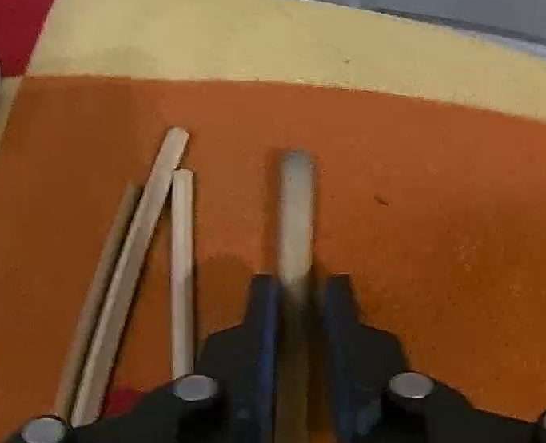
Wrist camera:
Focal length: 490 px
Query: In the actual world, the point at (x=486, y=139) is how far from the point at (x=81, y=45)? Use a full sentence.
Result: Going straight from the point at (x=486, y=139) to the point at (x=81, y=45) covers 161 millimeters.
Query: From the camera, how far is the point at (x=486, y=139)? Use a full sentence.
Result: The point at (x=486, y=139) has a depth from the camera of 129 millimeters.
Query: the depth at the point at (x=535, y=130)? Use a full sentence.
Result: The camera is separated from the point at (x=535, y=130) by 125 millimeters.
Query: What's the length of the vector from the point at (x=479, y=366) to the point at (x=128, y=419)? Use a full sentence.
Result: A straight line from the point at (x=479, y=366) to the point at (x=128, y=419) would be 85 millimeters long.
